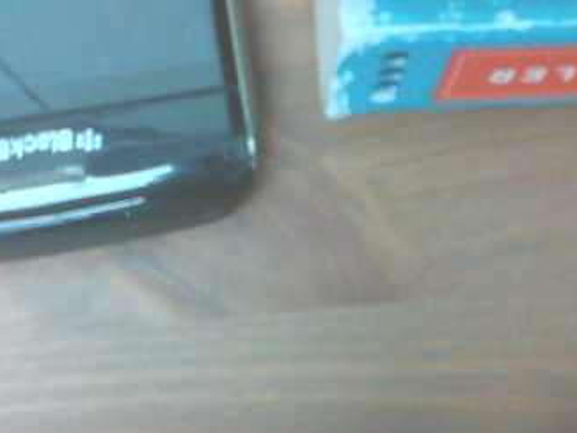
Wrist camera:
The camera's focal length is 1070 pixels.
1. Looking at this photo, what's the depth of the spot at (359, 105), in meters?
It's 0.140 m away.
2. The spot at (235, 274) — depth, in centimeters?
Roughly 15.0 cm from the viewpoint.
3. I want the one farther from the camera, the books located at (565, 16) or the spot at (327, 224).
The more distant is the spot at (327, 224).
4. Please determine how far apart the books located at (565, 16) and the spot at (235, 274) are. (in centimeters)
About 5.6 cm.
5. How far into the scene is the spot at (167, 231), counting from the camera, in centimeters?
14.4 cm.
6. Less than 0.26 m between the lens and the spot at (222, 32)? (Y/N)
Y
